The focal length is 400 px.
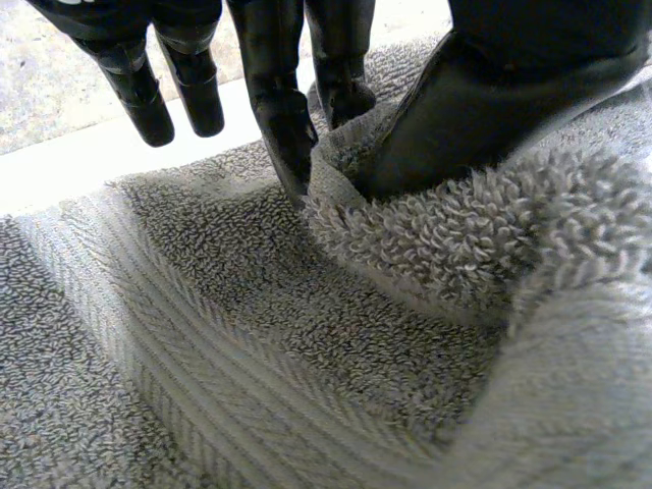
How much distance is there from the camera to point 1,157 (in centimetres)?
54.2

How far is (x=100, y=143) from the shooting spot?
513 millimetres

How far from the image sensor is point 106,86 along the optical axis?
589mm

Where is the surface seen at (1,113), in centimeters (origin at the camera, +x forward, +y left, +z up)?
(54.1, 44.4, 18.3)

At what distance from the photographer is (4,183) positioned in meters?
0.447

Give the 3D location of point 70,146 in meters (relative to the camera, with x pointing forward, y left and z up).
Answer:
(0.528, 0.341, 0.136)

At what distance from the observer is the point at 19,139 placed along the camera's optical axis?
0.560 meters

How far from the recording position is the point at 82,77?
570mm

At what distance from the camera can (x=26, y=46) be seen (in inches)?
20.81

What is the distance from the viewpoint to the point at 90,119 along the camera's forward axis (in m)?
0.594

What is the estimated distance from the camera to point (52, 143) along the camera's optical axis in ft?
1.835
